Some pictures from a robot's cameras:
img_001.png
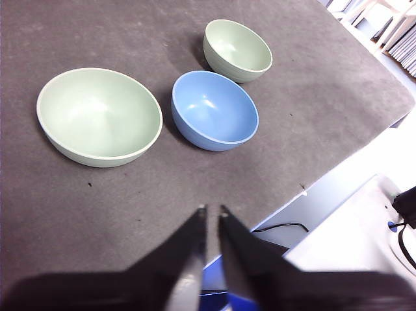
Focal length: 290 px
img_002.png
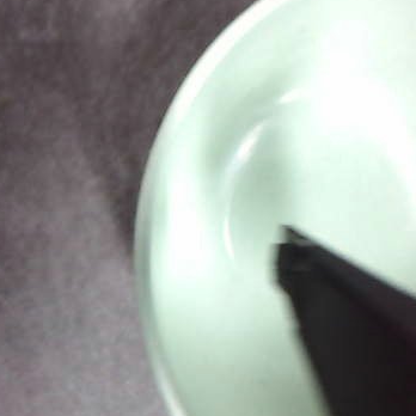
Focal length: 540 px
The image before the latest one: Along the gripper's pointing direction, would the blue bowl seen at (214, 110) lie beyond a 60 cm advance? no
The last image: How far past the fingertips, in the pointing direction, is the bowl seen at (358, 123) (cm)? about 5.3 cm
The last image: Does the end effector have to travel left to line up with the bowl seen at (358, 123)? no
